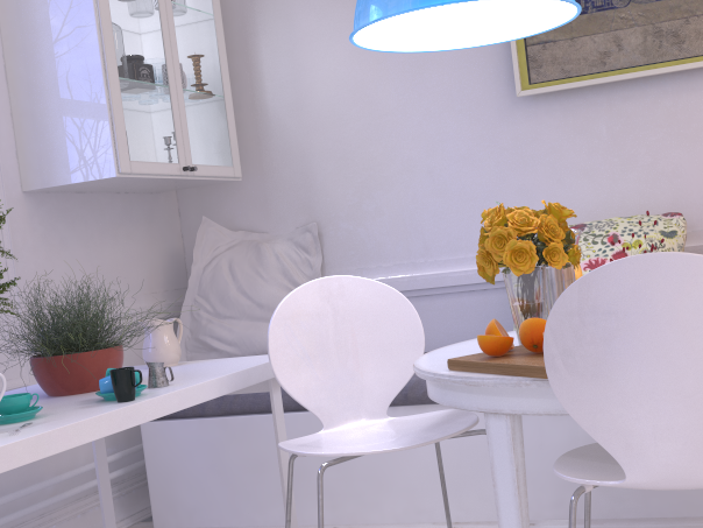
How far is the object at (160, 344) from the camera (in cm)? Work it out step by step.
Endpoints: (168, 319), (168, 365)
Physical size ≈ 14.3 cm
Size in pixels = 365 - 319 = 46 px
Focal length ≈ 1030 px
Distance from the camera = focal length × physical size / size in pixels = 1030 × 14.3 / 46 = 320.2 cm
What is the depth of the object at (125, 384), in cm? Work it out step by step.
Endpoints: (125, 366), (125, 402)
Physical size ≈ 8.2 cm
Size in pixels = 402 - 366 = 36 px
Distance from the camera = focal length × physical size / size in pixels = 1030 × 8.2 / 36 = 234.6 cm
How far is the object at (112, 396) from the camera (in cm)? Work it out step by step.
Endpoints: (97, 395), (147, 387)
Physical size ≈ 12.0 cm
Size in pixels = √((147 - 97)² + (395 - 387)²) = 51 px
Distance from the camera = focal length × physical size / size in pixels = 1030 × 12.0 / 51 = 242.4 cm
